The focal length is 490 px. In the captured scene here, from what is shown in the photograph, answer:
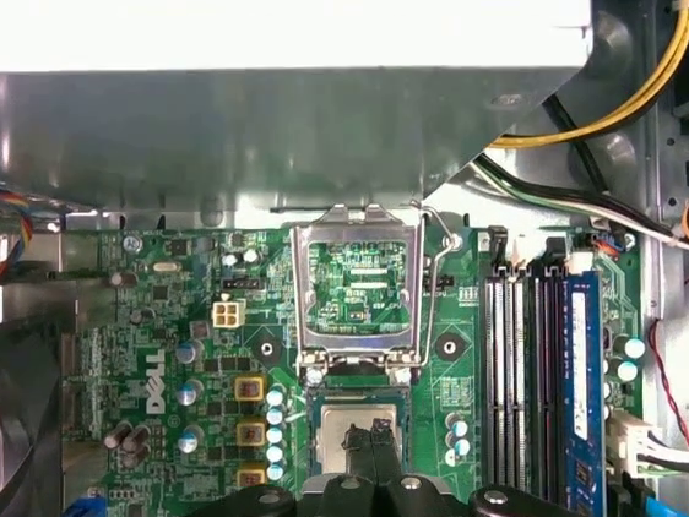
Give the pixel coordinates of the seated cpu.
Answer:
[346,425]

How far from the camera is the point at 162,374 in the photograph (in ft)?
0.657

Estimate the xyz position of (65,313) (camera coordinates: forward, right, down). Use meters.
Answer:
(0.171, -0.099, 0.019)

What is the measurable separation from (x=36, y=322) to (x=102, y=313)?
2.02 inches

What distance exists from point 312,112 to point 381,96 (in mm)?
13

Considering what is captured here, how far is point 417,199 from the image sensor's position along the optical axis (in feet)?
0.577

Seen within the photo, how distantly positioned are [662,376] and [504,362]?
6.7cm

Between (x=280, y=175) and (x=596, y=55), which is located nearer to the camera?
(x=280, y=175)

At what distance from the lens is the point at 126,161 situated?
0.114 m

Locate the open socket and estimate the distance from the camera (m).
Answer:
(315,436), 0.195 m

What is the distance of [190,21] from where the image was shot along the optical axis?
6.0 cm

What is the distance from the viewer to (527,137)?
170mm

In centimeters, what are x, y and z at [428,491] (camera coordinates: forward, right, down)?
(10.3, 1.8, 5.0)

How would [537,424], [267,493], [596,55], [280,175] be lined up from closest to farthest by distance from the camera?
[267,493]
[280,175]
[537,424]
[596,55]

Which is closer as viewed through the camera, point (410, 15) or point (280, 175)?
point (410, 15)

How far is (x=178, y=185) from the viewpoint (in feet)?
0.488

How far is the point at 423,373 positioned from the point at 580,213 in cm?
9.6

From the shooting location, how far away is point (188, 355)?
7.54 inches

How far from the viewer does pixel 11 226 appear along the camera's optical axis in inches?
6.74
